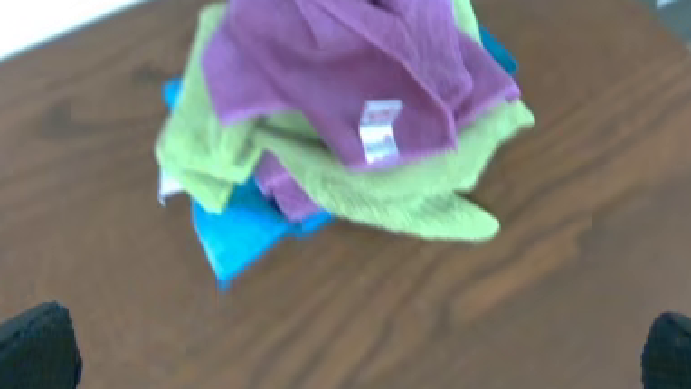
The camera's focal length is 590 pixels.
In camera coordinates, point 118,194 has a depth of 418 mm.
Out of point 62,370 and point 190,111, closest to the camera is point 62,370.
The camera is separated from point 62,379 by 96 mm.
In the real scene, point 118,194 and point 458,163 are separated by 239 mm, point to point.
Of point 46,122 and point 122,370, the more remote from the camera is point 46,122.
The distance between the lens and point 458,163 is 341 mm.
